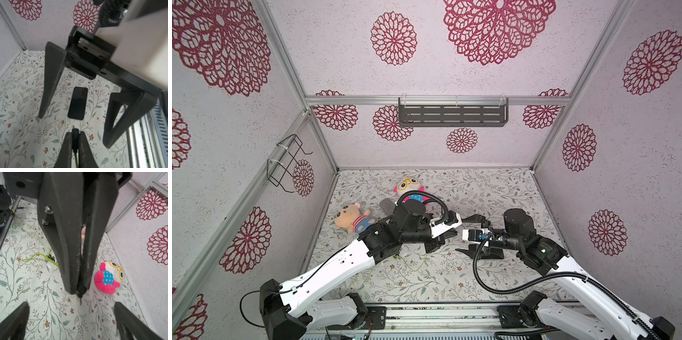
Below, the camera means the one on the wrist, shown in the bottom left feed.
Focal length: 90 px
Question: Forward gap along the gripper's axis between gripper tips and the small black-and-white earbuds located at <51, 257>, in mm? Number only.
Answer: 313

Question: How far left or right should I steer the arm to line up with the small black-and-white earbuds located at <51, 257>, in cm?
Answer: left by 9.9

